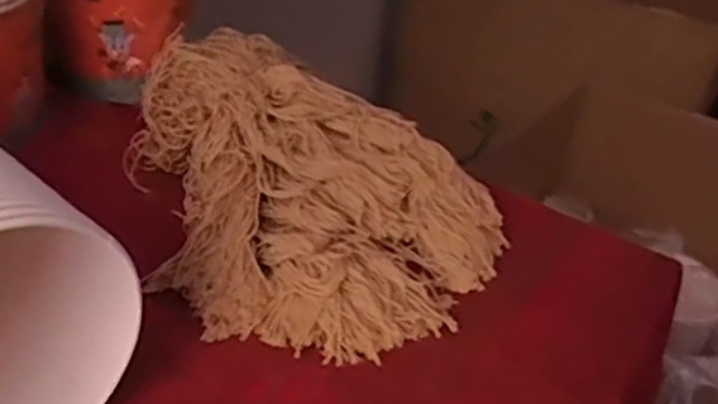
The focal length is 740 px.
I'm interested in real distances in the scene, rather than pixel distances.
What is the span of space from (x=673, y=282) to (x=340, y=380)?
0.280 meters

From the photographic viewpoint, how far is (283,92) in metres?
0.596

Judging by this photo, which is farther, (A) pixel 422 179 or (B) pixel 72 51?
(B) pixel 72 51

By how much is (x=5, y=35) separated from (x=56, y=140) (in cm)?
10.1

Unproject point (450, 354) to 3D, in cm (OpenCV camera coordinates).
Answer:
(5.9, 9.8, 48.3)

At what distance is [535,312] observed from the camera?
0.550 metres

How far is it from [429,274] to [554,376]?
109 mm

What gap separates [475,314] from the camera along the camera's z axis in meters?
0.523

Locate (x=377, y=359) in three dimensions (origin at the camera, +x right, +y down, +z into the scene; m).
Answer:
(0.011, 0.100, 0.473)

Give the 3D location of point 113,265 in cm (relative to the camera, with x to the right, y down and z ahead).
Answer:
(-12.8, 3.3, 37.7)

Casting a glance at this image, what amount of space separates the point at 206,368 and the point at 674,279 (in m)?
0.361

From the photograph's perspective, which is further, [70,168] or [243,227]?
[70,168]

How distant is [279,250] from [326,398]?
107mm

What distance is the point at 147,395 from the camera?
1.452ft

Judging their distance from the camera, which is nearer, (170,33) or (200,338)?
(200,338)

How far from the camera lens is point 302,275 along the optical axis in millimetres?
495

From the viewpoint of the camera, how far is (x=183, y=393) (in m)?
0.447

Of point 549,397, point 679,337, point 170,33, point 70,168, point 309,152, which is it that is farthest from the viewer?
point 679,337

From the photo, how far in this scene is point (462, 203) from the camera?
567 mm

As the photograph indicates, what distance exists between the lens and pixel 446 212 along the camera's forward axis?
0.566 metres

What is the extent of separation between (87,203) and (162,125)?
0.296 ft

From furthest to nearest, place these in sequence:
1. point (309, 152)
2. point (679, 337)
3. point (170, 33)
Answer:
point (679, 337) > point (170, 33) > point (309, 152)

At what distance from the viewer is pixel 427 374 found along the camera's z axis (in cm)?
46.9
